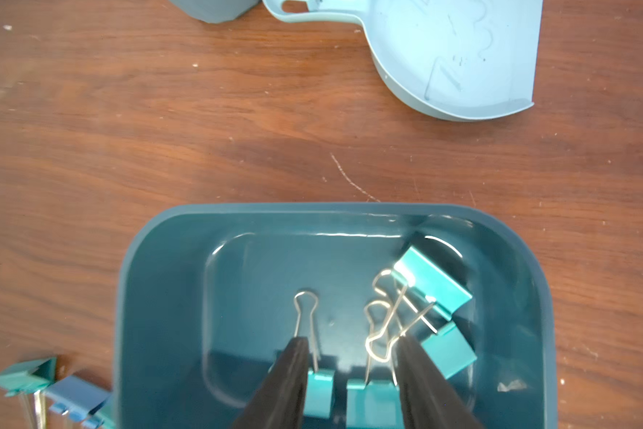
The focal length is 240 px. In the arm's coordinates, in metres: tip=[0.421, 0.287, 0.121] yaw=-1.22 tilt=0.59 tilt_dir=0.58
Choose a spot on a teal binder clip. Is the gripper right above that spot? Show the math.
Teal binder clip: at (320, 378)
Going straight down, the gripper lands at: (357, 295)
Gap right in the picture ≈ -0.027 m
Gap up in the picture ≈ -0.056 m
Picture right, in the arm's axes = (cos(yaw), sin(yaw)) = (cos(-1.22), sin(-1.22)) = (0.344, -0.939)
Picture up, in the arm's axes = (-sin(yaw), cos(yaw)) = (0.939, 0.344)
Move = gap right · picture right + gap up · picture up = -0.027 · (0.344, -0.939) + (-0.056) · (0.939, 0.344) = (-0.062, 0.006) m
Target = tip + move = (0.421, 0.287) + (-0.062, 0.006) = (0.359, 0.293) m
Distance to move = √((-0.062)² + 0.006²) = 0.062 m
Lined up (within 0.02 m)? 0.062 ≥ 0.02, so no
